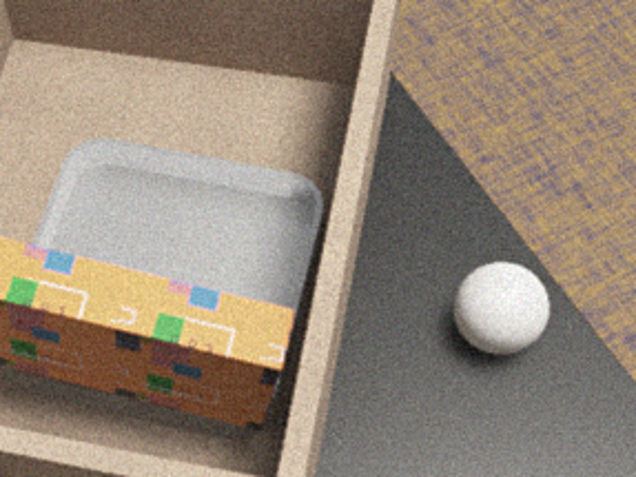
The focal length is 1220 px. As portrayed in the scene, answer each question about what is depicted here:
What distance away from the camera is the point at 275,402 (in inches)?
30.23

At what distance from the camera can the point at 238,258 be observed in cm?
82.9

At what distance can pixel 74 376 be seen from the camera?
28.39 inches

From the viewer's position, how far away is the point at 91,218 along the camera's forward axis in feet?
2.760
